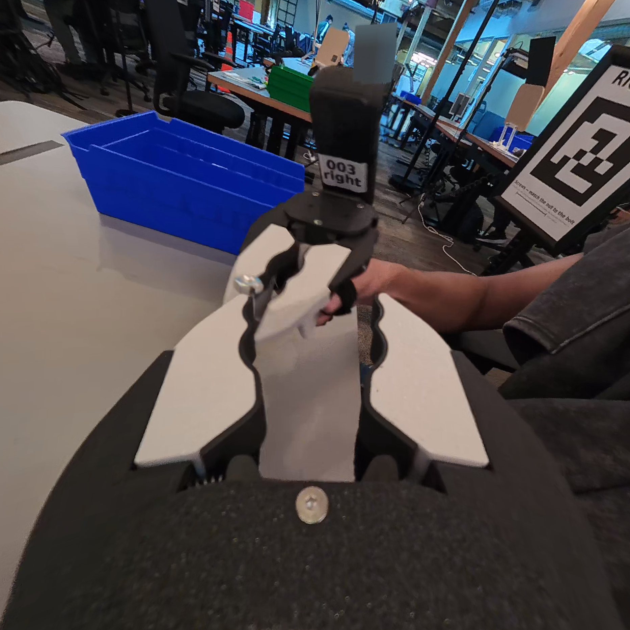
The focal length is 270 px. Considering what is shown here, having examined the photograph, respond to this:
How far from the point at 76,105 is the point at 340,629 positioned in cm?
359.4

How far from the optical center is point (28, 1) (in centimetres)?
420.0

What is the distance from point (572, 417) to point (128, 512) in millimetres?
361

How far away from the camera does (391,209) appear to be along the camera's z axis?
117.34 inches

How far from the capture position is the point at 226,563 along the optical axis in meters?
0.042

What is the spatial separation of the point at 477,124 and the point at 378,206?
115.9cm

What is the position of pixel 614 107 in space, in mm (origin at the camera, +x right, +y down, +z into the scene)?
(557, -386, 504)

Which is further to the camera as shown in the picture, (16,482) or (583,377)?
(583,377)

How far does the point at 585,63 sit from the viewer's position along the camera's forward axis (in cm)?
391.4

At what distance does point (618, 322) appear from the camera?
10.84 inches

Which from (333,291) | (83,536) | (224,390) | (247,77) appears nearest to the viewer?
(83,536)

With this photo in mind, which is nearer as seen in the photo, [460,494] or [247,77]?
[460,494]

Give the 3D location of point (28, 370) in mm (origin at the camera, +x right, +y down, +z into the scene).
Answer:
(-249, 48, 237)

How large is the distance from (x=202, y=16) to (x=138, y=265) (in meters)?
5.301

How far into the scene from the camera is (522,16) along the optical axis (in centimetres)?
461.0

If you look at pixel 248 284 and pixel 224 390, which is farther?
pixel 248 284

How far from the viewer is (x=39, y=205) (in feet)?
1.248

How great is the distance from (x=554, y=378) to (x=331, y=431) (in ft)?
0.860

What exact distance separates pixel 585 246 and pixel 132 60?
18.445 feet

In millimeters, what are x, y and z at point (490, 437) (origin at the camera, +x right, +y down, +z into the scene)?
(41, 29, 64)

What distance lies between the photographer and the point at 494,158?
2.112 metres

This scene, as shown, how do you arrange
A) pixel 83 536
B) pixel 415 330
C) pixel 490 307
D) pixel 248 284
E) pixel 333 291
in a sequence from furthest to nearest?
1. pixel 490 307
2. pixel 333 291
3. pixel 248 284
4. pixel 415 330
5. pixel 83 536

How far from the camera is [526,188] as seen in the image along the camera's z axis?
2.093ft
